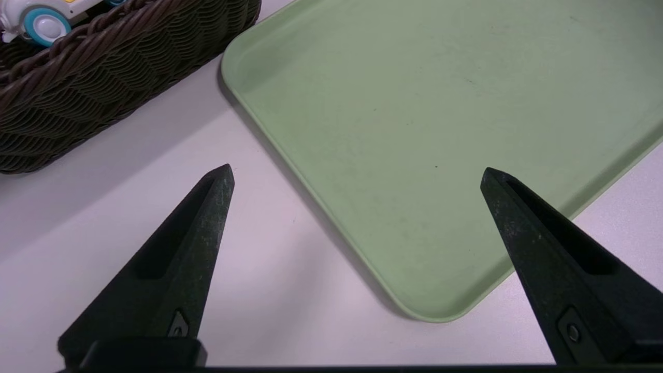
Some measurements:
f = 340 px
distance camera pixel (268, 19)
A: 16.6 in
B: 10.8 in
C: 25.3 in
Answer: B: 10.8 in
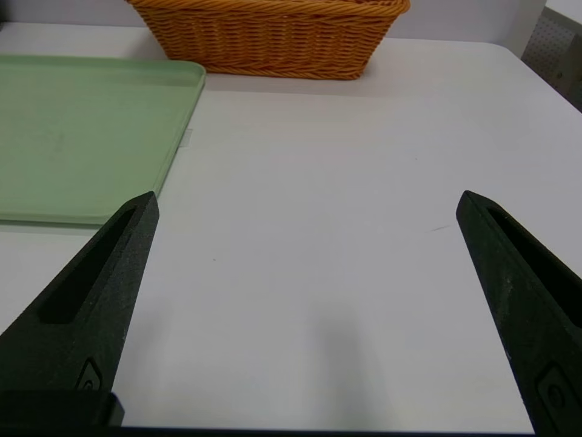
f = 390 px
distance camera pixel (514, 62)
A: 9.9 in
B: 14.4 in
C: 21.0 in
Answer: C: 21.0 in
